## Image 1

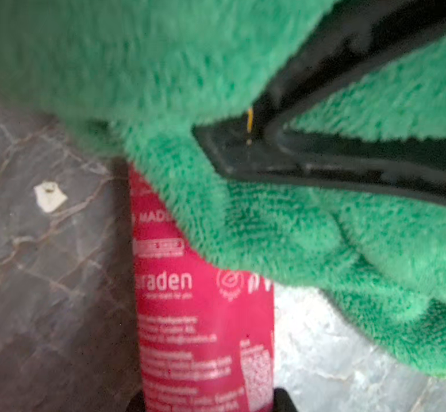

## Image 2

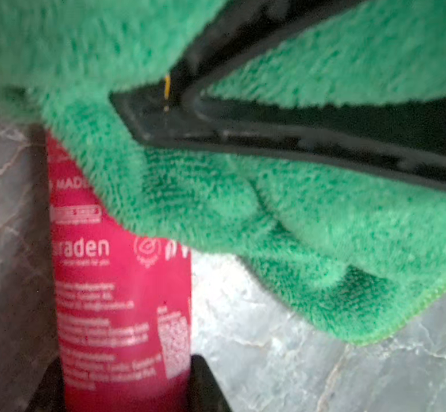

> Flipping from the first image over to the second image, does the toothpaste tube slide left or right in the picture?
Left
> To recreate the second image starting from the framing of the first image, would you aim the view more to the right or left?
Right
